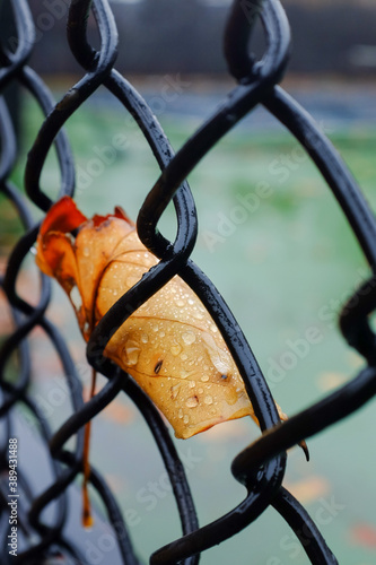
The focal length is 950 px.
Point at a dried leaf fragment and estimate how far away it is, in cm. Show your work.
Location: (154, 328)
Edges: (52, 208), (230, 418)
Apparent span = sqrt((230 - 52)**2 + (418 - 208)**2) = 275 px
Real span ~ 7.5 cm
Depth = focal length * real span / apparent span = 950 * 7.5 / 275 = 25.9 cm
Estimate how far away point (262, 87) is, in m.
0.24
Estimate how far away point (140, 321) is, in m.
0.26
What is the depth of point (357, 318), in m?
0.24
